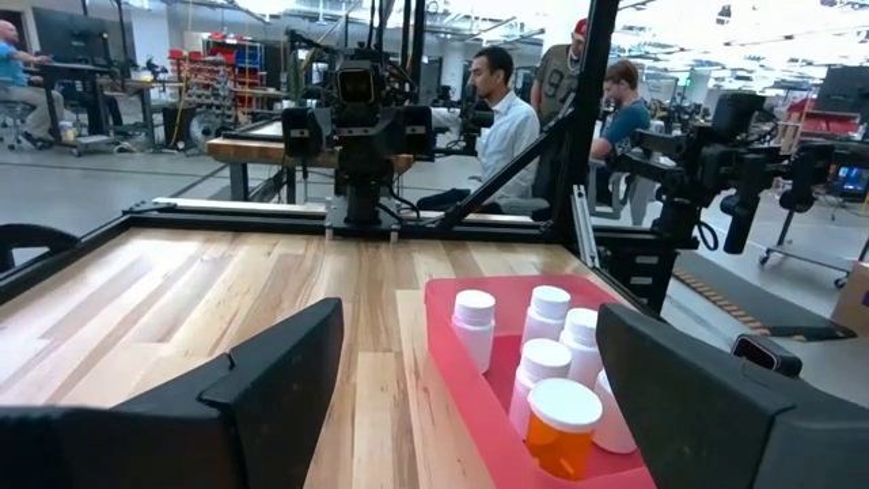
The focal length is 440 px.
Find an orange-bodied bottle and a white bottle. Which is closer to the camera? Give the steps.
Orange-bodied bottle: at (565, 402), depth ≈ 28.6 cm
White bottle: at (545, 364), depth ≈ 31.6 cm
Depths: 28.6 < 31.6
Closer: orange-bodied bottle
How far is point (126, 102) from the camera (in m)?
4.653
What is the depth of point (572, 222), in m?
0.798
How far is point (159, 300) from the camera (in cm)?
49.1
